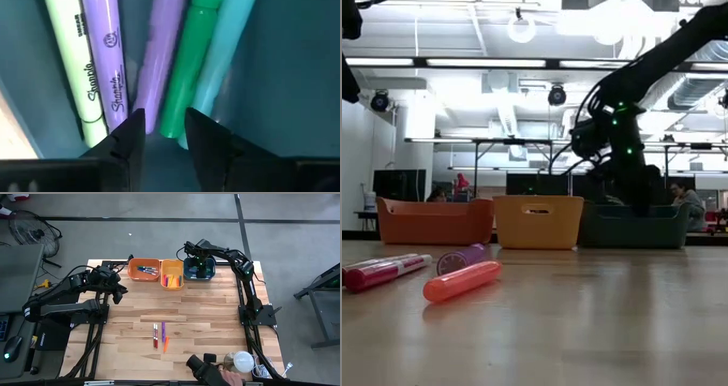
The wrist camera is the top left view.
Q: quick check: the yellow-green marker located at 68,44 left or right of the tool tip
A: left
Q: In gripper-forward terms, how far away is the purple Sharpie marker located at 103,57 from the tips in cm? Round it. Leave out the unit.
A: 2
Q: Are the gripper and the purple Sharpie marker located at 103,57 aligned to within 2.2cm?
A: No
Q: What is the depth value of the yellow-green marker located at 68,44 in cm? Round it. Leave out the unit.
A: 11
Q: In the tool frame, what's the up-or-down component of the offset to the yellow-green marker located at 68,44 from the tool axis in cm? Round it. Leave out the unit. Positive means down.
A: -4
